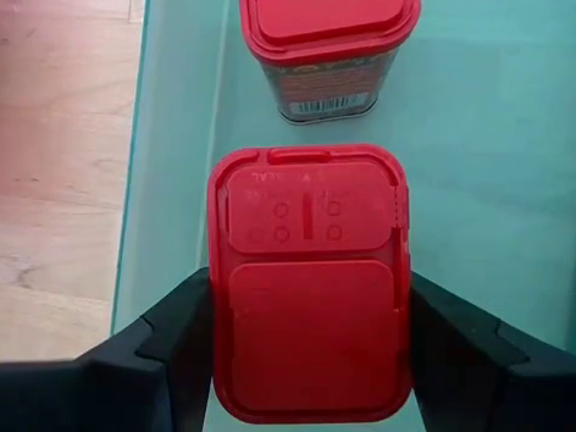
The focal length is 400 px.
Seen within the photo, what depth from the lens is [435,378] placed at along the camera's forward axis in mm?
85

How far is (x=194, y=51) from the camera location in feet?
0.632

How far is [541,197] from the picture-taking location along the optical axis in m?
0.178

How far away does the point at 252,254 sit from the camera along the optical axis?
93mm

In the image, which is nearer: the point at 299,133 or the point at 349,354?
the point at 349,354

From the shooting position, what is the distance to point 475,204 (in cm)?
18.1

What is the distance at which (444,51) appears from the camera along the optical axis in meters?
0.182

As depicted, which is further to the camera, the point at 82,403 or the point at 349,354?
the point at 349,354

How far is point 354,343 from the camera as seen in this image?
0.302ft

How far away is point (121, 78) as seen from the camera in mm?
197

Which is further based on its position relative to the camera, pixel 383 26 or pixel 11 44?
pixel 11 44

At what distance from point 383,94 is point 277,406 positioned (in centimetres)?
14.4

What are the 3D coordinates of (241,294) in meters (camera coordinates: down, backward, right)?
(0.018, -0.092, -0.011)

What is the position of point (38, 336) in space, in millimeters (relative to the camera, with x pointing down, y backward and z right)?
(63, -200, -130)

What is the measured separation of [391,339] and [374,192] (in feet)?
0.112

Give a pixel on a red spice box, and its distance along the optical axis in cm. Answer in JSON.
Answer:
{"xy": [306, 282], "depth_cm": 9.2}

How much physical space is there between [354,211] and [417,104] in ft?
0.369

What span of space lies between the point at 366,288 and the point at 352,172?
2.7 centimetres
